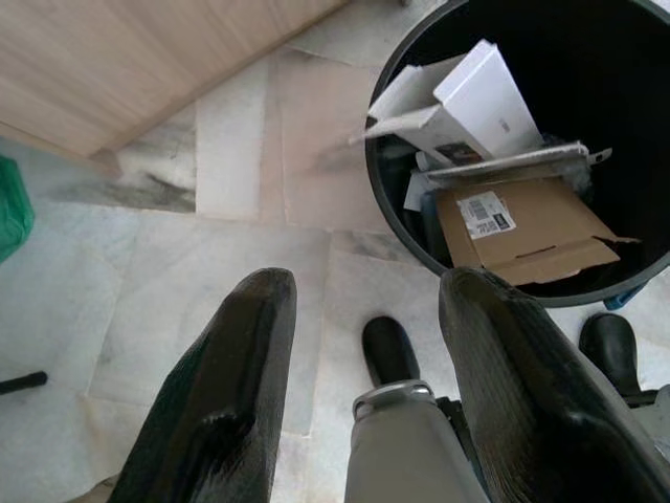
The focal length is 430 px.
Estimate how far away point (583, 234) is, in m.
0.424
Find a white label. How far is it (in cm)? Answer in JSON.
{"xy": [487, 217], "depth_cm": 49.8}
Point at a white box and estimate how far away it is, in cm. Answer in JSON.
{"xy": [459, 109], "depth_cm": 39.0}
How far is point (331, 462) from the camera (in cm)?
62.0
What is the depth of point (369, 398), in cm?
35.7
